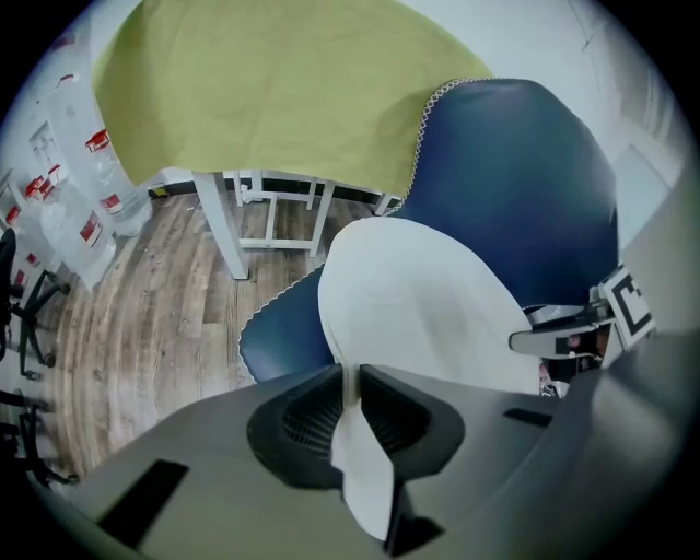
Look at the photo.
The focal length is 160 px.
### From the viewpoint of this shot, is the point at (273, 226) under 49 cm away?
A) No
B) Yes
A)

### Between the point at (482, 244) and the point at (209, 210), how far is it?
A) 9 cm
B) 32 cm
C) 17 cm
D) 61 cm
D)

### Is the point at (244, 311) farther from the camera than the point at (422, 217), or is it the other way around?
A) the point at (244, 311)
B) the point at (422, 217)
A)

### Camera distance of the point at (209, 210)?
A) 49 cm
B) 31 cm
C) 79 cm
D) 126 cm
B)

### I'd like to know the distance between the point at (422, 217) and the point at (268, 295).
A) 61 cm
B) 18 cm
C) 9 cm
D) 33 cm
A)

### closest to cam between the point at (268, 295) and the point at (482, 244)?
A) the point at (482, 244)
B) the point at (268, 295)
A)

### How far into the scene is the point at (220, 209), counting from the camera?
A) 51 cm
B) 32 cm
B)

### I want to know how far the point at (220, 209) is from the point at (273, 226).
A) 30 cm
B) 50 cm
B)

